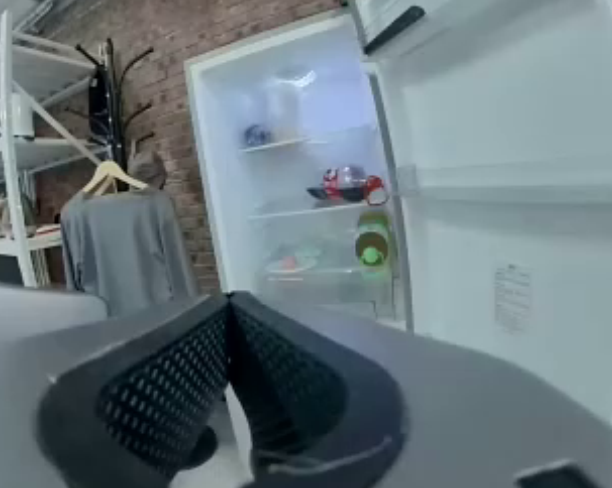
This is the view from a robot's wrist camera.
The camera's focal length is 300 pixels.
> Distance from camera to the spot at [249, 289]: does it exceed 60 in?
No
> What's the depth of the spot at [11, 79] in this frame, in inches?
28 in
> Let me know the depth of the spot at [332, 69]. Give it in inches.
33 in
